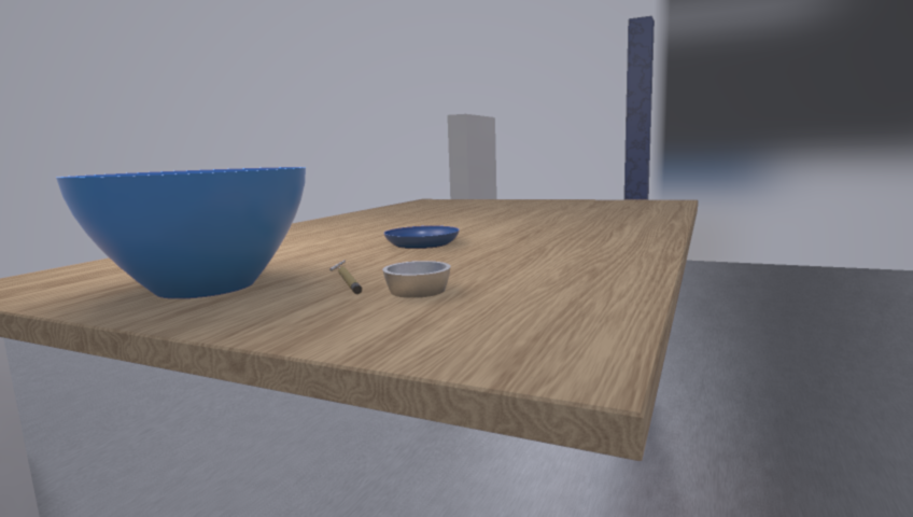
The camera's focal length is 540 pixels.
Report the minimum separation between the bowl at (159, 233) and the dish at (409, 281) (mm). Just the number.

127

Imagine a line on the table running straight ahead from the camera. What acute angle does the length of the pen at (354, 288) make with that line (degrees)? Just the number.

20

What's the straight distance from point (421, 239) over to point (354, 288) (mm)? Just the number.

266

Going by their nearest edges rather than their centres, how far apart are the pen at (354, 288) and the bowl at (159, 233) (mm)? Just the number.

75

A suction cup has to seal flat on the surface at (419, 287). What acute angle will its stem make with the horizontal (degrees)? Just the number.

17

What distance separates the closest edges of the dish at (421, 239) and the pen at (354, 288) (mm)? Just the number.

155

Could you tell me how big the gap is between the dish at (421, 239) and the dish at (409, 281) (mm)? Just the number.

214

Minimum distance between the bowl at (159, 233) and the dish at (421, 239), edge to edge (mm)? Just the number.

190

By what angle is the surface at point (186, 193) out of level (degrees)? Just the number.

79

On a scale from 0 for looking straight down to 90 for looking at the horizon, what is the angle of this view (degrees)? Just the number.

79

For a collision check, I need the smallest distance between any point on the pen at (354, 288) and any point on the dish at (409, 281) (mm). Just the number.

27

